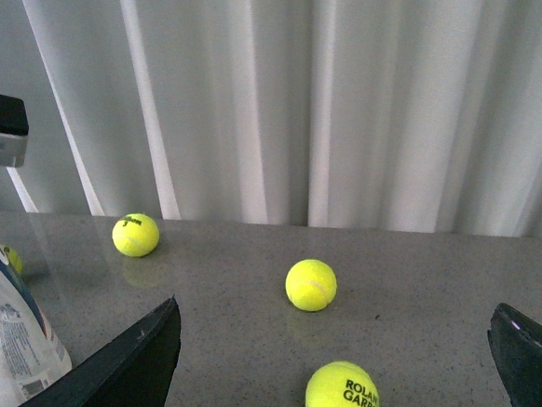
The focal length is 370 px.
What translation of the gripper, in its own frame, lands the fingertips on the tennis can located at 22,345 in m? left by 0.231, then down by 0.161, then forward by 0.133
